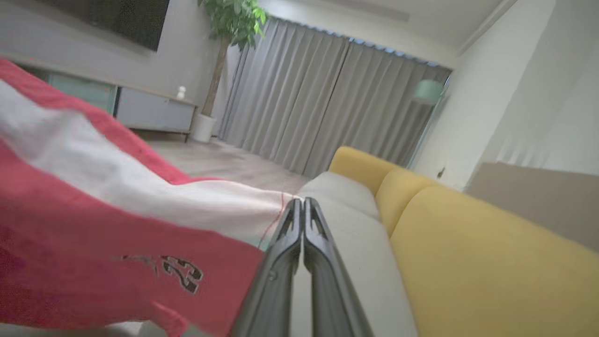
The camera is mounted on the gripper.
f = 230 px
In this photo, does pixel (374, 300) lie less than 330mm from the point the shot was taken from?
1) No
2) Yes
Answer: 1
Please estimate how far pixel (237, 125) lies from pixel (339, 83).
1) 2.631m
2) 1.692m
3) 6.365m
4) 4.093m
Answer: 2
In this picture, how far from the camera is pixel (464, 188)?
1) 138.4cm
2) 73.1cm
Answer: 1
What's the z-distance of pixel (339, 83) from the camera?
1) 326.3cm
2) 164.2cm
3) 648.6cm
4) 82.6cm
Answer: 1
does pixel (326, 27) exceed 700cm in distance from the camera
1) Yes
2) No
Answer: 2
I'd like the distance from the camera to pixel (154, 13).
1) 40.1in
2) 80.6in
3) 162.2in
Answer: 2
